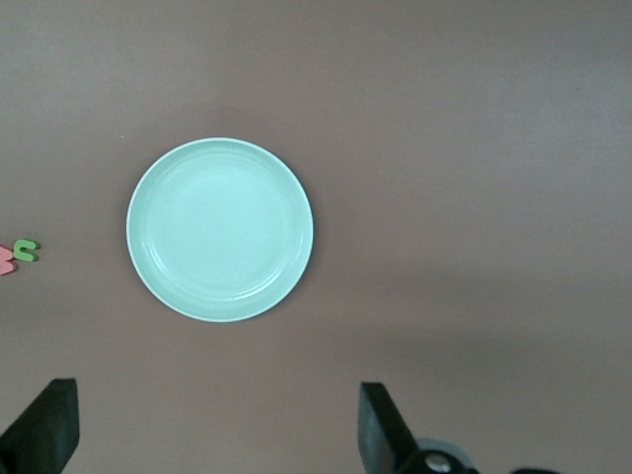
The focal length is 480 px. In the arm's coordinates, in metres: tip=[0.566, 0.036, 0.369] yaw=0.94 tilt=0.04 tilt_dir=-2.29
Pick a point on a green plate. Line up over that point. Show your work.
Green plate: at (219, 215)
Going straight down, the gripper lands at: (254, 235)
Error right in the picture ≈ -0.038 m
Error up in the picture ≈ 0.022 m
Picture right, in the arm's axes = (cos(yaw), sin(yaw)) = (cos(0.94), sin(0.94)) = (0.590, 0.808)
Picture up, in the arm's axes = (-sin(yaw), cos(yaw)) = (-0.808, 0.590)
Move = error right × picture right + error up × picture up = -0.038 × (0.590, 0.808) + 0.022 × (-0.808, 0.590) = (-0.040, -0.018) m
Target = tip + move = (0.566, 0.036) + (-0.040, -0.018) = (0.526, 0.018) m
Distance to move = √((-0.040)² + (-0.018)²) = 0.044 m
Lined up to begin with (within 0.02 m)? 0.044 ≥ 0.02, so no
